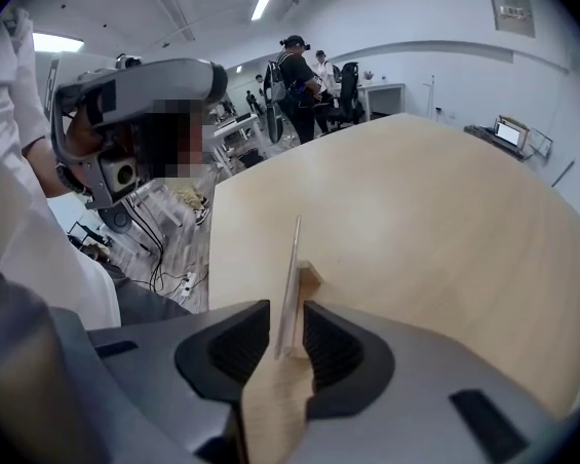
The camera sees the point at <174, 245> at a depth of 179.3 cm.
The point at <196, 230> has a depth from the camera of 186.8 cm.
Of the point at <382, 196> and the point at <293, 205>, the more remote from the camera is the point at <293, 205>.
